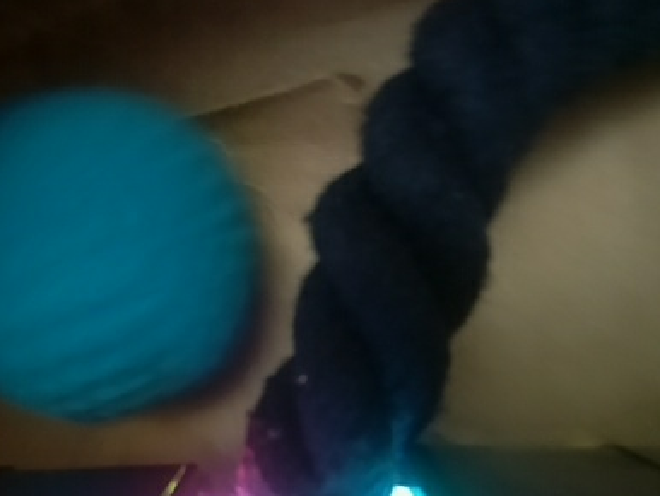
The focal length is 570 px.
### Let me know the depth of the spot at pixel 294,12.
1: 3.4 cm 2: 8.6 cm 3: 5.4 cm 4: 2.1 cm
2: 8.6 cm

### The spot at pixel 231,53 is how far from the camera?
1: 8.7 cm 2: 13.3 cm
1: 8.7 cm

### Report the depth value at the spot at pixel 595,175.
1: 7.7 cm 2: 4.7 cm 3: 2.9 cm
1: 7.7 cm

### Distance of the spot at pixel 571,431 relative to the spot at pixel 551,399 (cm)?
0.5 cm

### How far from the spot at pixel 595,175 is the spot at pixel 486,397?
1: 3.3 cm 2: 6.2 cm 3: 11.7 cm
1: 3.3 cm

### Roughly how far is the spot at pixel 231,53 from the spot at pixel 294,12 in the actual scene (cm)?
1.1 cm

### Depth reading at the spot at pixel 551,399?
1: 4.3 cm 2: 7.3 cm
2: 7.3 cm

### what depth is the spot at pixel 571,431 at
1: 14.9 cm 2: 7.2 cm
2: 7.2 cm

